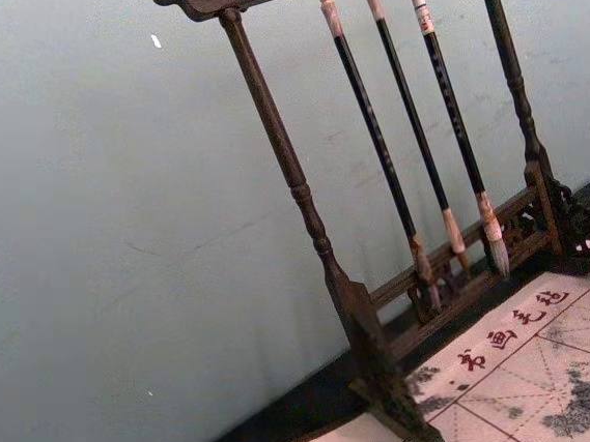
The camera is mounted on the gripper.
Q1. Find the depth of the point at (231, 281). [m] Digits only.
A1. 0.366

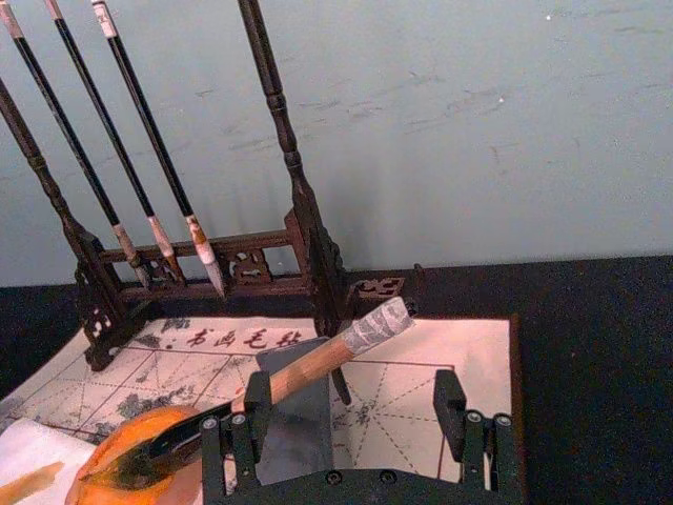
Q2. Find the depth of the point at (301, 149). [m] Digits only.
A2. 0.419

